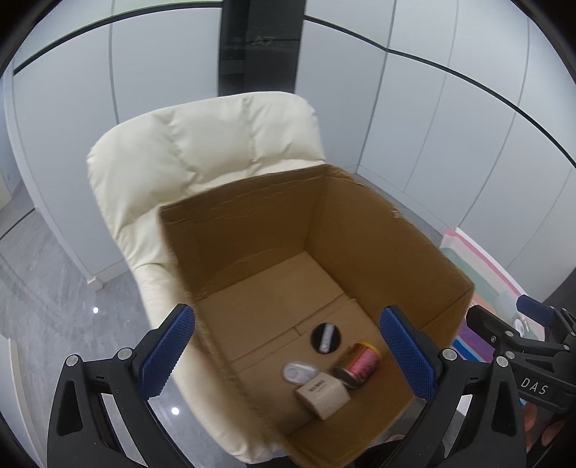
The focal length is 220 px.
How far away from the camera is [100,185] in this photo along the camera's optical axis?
250 millimetres

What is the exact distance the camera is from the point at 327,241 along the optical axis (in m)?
0.42

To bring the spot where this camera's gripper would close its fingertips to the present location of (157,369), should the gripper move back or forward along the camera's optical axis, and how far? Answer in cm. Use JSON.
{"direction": "back", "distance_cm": 6.7}

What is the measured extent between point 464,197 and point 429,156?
1.130 ft

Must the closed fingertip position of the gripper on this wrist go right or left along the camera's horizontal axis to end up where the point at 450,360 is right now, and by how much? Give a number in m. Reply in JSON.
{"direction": "right", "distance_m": 0.060}

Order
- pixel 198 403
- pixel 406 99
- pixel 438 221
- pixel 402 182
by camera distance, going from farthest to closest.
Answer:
pixel 402 182 → pixel 438 221 → pixel 406 99 → pixel 198 403

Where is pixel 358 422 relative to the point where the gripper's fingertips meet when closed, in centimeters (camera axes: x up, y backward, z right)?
(-14.6, -3.0, 7.3)

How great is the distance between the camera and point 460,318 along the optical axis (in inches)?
7.02

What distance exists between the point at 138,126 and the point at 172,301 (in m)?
0.30

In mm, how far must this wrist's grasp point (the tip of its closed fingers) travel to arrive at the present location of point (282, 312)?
271

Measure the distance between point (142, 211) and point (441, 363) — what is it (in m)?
0.40

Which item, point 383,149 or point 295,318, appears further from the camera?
point 383,149

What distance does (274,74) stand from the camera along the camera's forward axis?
72.1cm

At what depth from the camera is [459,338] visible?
1.053 ft

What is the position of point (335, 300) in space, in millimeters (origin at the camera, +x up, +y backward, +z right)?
(-111, -415, 97)

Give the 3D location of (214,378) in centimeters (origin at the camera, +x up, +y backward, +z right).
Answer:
(-15.9, -21.6, -8.4)

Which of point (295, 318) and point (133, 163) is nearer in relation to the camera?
point (133, 163)

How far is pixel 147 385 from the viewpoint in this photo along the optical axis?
0.06 m

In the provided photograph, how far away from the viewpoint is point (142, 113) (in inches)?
20.62

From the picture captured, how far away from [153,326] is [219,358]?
17.3cm

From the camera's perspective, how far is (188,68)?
51.4cm

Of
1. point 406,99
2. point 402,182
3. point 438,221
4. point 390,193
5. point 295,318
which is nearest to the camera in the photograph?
point 295,318

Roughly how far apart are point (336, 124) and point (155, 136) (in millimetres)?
1131

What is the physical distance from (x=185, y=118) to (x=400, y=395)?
0.51 meters

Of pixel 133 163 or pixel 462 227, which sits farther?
pixel 462 227

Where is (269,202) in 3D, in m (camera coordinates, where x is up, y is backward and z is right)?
(0.063, -0.336, -0.025)

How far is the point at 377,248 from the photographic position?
12.90 inches
